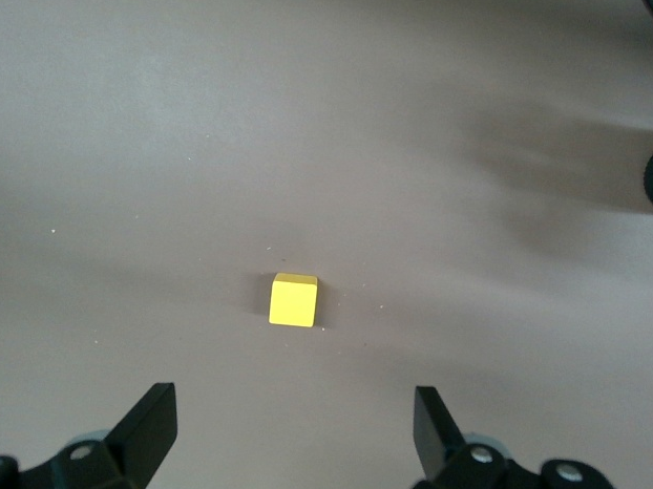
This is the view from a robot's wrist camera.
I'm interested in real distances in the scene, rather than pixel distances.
the spot at (238, 321)–the spot at (199, 317) distance ... 4.9 cm.
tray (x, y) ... Not in frame.
lens-to-cube distance ... 45.5 cm.
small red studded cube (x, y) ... Not visible.
